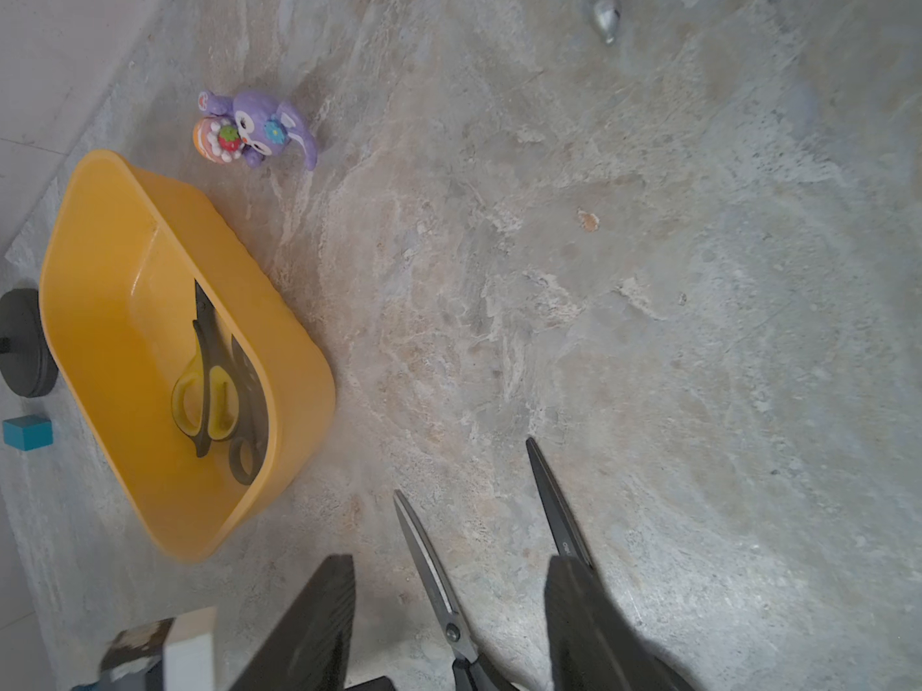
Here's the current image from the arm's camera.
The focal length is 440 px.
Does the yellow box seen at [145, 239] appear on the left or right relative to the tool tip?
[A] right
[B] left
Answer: [B]
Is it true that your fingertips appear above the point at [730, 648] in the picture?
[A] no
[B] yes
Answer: [B]
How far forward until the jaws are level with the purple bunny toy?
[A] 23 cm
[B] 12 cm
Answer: [A]
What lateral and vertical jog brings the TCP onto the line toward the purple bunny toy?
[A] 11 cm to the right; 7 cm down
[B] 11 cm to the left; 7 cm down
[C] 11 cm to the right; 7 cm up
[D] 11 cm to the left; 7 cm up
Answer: [D]
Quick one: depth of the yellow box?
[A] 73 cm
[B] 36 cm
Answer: [B]
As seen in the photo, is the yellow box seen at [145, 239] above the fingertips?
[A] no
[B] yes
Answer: [B]
